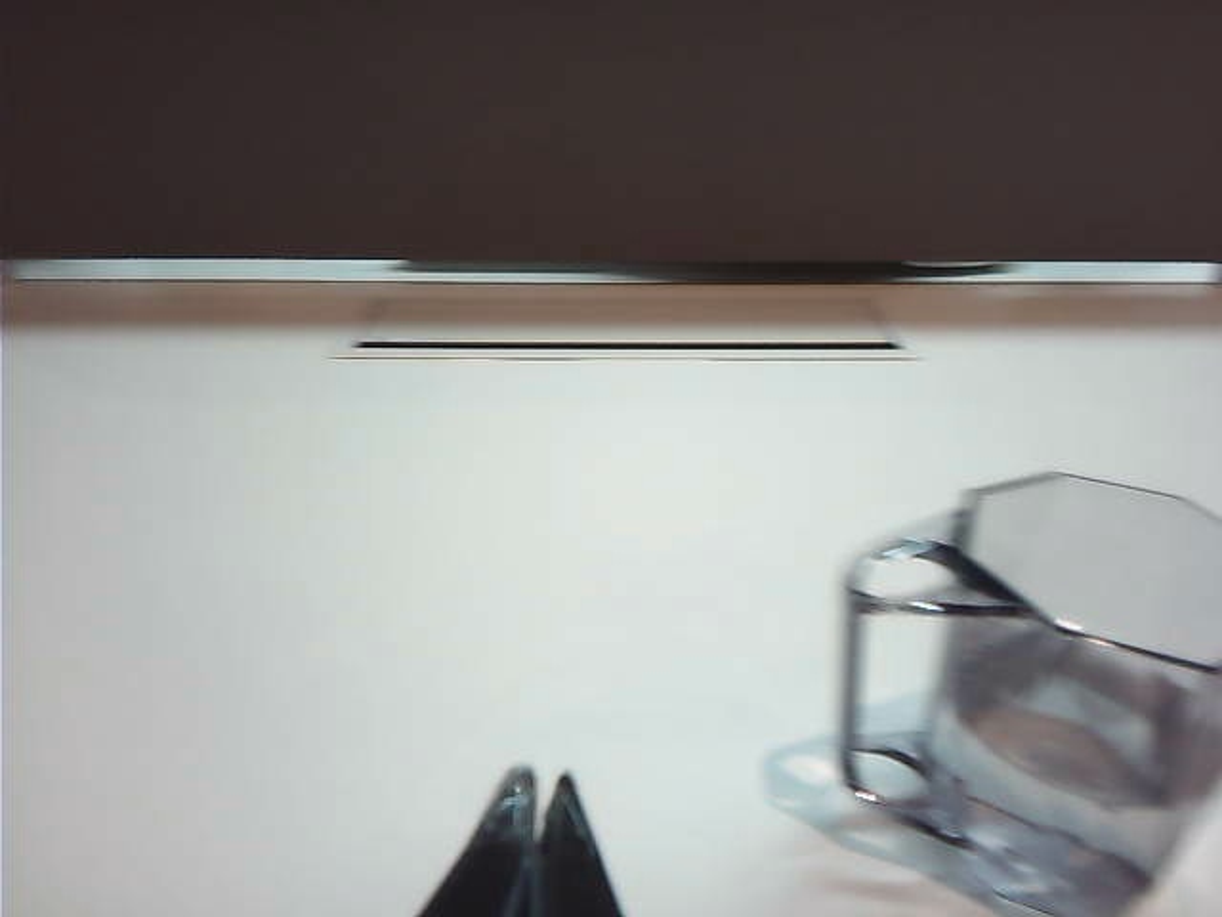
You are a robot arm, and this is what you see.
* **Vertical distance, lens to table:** 237 mm.
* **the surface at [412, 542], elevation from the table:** 0 mm.
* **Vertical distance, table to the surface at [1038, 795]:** 49 mm.
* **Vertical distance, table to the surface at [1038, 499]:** 101 mm.
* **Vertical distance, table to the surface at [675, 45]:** 181 mm.
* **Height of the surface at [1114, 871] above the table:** 25 mm.
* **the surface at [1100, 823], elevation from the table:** 44 mm.
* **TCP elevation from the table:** 156 mm.
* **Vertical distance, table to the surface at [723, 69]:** 166 mm.
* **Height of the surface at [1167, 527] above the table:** 98 mm.
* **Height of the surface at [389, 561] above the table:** 0 mm.
